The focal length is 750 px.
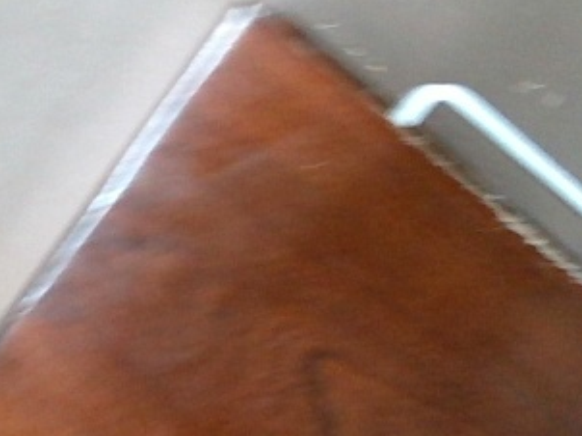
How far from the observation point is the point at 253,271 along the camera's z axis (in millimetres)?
316

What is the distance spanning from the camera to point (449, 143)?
0.527 meters

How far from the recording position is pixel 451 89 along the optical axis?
0.519 metres

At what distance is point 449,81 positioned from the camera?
0.518 metres

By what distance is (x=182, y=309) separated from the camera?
0.316 metres

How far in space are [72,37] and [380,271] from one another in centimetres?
28.4

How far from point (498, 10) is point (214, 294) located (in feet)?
1.008

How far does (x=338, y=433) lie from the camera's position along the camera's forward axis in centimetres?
33.5

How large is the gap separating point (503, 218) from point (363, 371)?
0.088 m

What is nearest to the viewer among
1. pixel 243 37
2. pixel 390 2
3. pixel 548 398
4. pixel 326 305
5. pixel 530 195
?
pixel 243 37

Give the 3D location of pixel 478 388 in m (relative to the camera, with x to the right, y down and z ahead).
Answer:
(0.082, 0.076, 0.338)

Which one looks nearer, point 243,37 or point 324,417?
point 243,37

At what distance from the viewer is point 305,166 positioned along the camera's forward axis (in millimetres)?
310

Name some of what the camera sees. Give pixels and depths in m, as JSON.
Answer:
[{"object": "handle", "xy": [559, 178], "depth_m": 0.539}]

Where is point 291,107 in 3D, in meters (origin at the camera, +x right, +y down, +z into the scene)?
(0.000, -0.044, 0.304)

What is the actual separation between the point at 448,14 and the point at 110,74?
227 mm

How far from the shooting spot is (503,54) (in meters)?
0.518

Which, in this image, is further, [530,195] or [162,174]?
[530,195]
